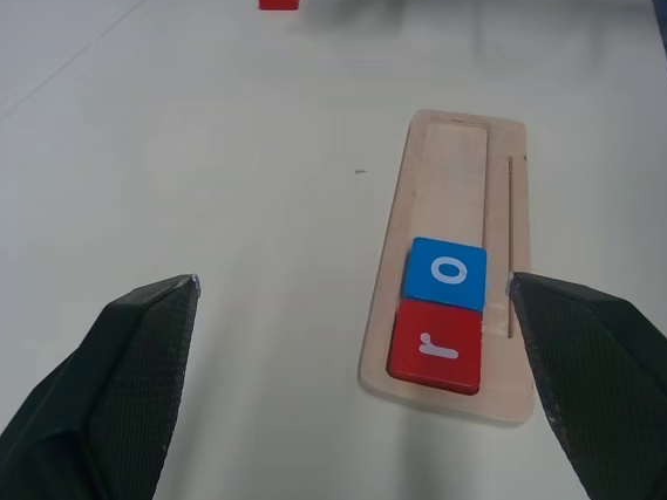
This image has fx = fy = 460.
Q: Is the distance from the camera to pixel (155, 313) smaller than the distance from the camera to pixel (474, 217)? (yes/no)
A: yes
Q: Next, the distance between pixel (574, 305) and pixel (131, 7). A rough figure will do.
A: 0.41 m or so.
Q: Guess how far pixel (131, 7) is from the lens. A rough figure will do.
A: 0.36 m or so.
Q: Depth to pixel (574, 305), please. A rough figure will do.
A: Pixel (574, 305) sits about 0.08 m away.
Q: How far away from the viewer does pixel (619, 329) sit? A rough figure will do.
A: 0.07 m or so.
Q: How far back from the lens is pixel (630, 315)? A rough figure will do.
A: Roughly 0.07 m from the viewpoint.
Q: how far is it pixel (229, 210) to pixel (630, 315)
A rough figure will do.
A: Around 0.18 m.
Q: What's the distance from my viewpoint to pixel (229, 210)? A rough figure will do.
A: About 0.22 m from the camera.
